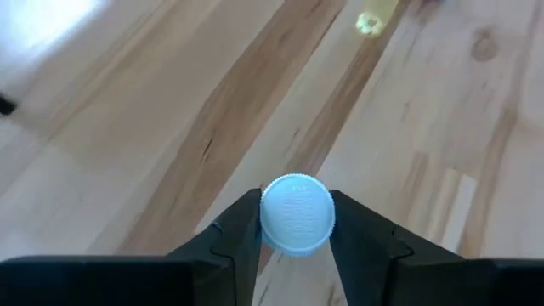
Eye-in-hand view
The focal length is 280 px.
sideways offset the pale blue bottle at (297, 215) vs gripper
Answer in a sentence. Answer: That's 0.2cm left.
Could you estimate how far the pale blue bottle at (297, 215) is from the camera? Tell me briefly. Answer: 9.3cm from the camera.
